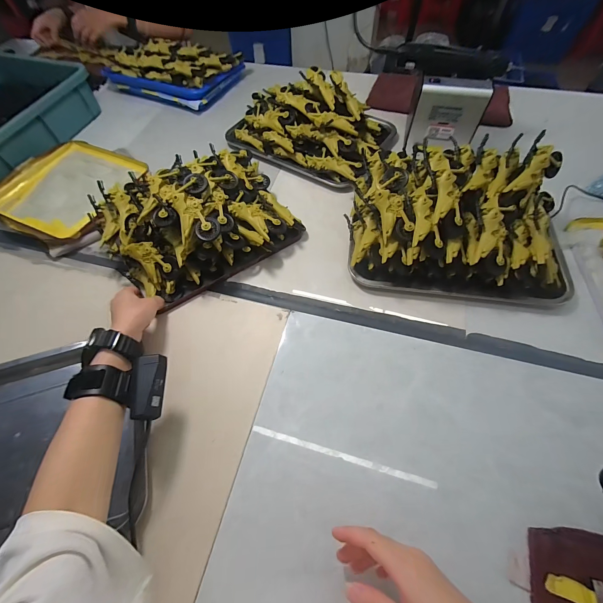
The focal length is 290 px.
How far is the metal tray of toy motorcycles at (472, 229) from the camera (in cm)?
46.3
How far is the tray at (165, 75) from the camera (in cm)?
80.0
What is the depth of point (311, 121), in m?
0.584
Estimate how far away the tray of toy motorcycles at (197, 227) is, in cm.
50.0
